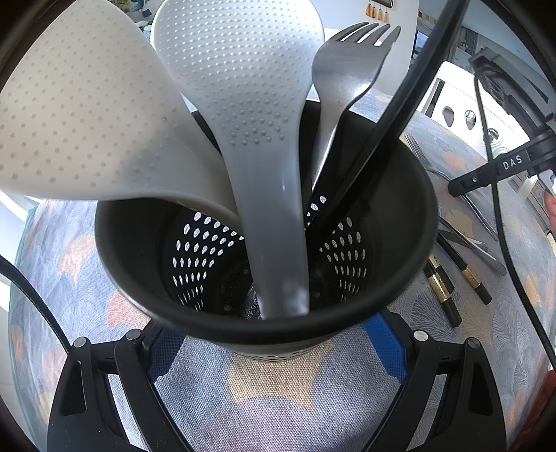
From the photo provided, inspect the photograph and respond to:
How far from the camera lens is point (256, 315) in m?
0.103

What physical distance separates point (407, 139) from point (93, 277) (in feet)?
1.127

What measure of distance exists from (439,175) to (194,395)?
272 millimetres

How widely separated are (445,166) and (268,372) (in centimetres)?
27.3

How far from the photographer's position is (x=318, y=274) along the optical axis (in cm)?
11.6

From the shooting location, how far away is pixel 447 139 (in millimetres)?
239

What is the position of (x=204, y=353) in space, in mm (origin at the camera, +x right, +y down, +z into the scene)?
(-33, 57, 86)

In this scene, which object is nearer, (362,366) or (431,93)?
(362,366)

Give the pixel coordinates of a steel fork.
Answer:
(347,66)

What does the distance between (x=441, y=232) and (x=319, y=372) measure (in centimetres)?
13.4

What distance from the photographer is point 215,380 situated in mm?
78

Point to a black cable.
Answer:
(493, 194)

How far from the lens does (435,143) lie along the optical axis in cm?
22.2

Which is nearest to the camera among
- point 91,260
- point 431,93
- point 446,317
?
point 446,317

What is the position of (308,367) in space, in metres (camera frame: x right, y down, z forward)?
(0.015, 0.061, 0.083)

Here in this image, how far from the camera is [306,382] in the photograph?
7.9 centimetres

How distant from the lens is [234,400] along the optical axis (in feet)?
0.239

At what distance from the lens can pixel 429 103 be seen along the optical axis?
0.370 meters

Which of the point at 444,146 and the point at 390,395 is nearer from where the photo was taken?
the point at 390,395

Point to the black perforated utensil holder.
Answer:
(263, 323)
